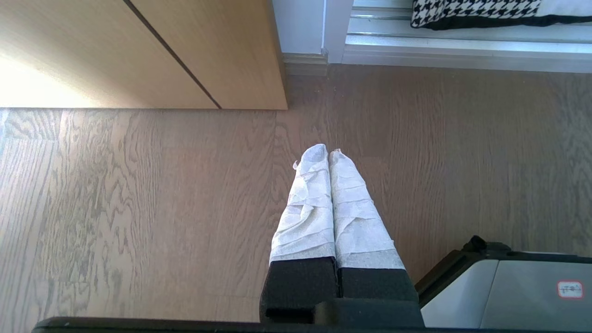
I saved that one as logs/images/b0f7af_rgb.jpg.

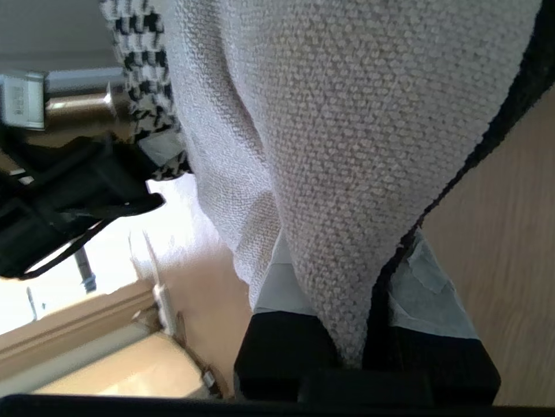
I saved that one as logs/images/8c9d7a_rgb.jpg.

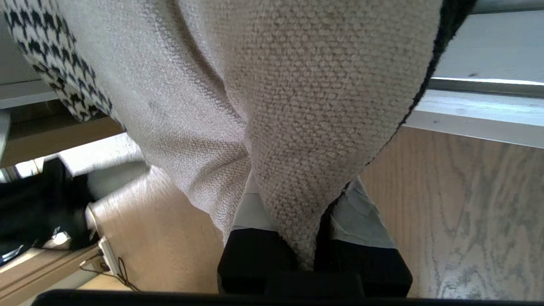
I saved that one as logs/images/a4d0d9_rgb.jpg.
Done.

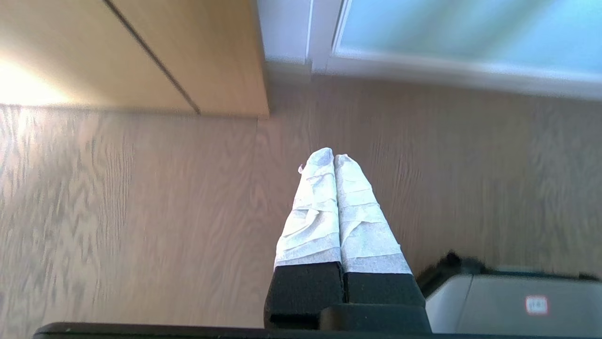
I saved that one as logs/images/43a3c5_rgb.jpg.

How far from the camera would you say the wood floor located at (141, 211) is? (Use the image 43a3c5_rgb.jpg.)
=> 671 millimetres.
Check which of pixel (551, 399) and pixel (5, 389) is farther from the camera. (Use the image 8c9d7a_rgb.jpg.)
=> Pixel (5, 389).
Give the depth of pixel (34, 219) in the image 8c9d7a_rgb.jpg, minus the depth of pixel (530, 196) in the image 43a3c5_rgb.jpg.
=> -392 millimetres.
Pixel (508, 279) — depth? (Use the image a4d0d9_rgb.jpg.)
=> 262 millimetres.
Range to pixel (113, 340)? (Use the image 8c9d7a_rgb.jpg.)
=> 1475 millimetres.
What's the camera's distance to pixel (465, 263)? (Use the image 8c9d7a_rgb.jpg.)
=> 373 millimetres.
